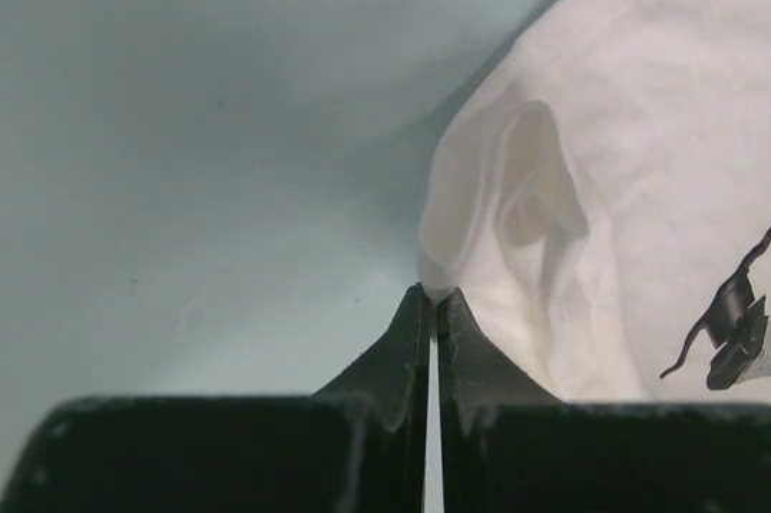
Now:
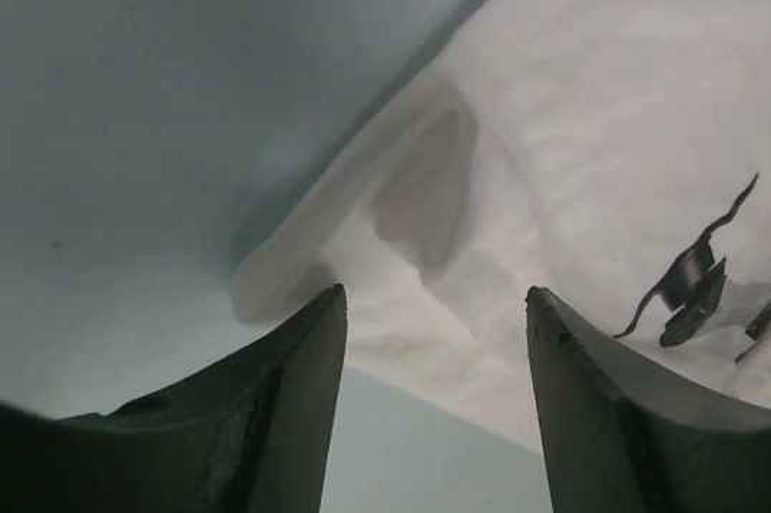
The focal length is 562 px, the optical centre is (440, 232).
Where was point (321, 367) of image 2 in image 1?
on the gripper
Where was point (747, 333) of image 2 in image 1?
out of view
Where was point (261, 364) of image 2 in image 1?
on the gripper
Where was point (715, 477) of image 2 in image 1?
on the gripper
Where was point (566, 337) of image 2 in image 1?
on the gripper
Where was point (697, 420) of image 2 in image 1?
on the gripper
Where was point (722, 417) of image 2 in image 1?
on the gripper
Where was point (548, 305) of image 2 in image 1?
on the gripper
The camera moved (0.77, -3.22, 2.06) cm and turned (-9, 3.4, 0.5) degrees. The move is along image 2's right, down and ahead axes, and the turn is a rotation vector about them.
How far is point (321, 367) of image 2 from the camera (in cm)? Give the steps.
Match in image 1: it moves with the camera, so can't triangulate
Depth ≈ 11.8 cm
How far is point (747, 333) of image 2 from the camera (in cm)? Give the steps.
Match in image 1: out of view, so can't triangulate
Depth ≈ 43.3 cm
